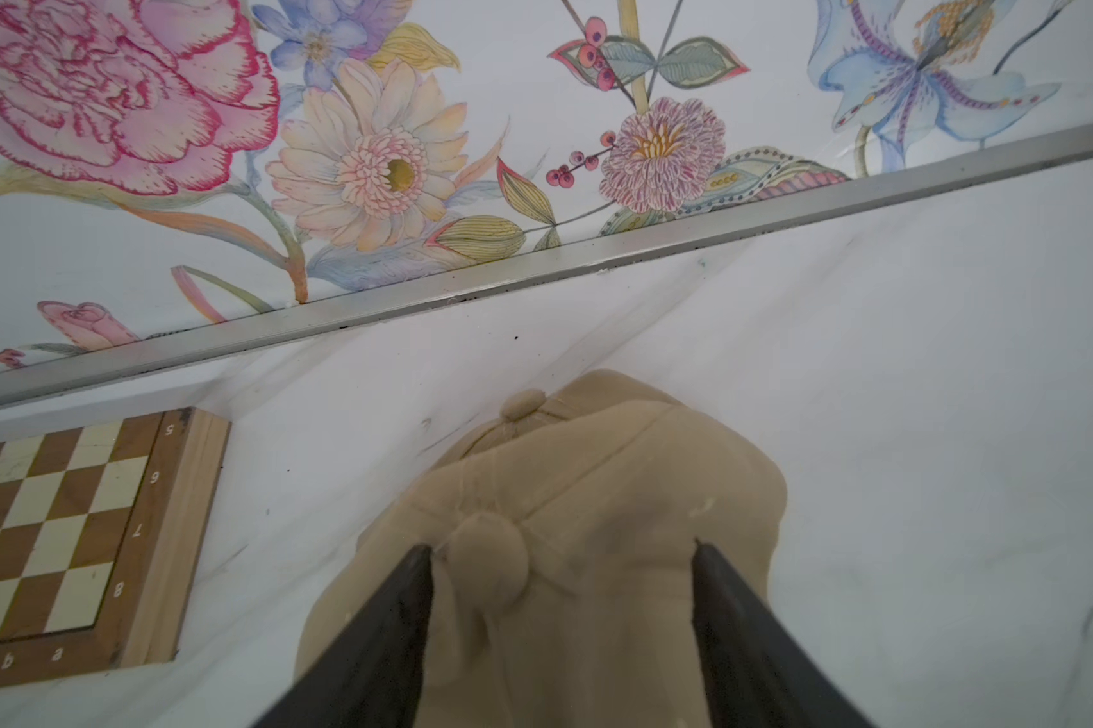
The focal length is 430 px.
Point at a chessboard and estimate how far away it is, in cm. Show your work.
Pixel: (84, 505)
Edges: (74, 428), (110, 669)
Size in the image = √((110 - 74)² + (669 - 428)²) = 244 px
Physical size ≈ 13.0 cm
Distance from the camera = focal length × physical size / size in the image = 430 × 13.0 / 244 = 22.9 cm
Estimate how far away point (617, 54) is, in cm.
24.6
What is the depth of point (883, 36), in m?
0.268
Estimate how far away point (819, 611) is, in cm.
19.4
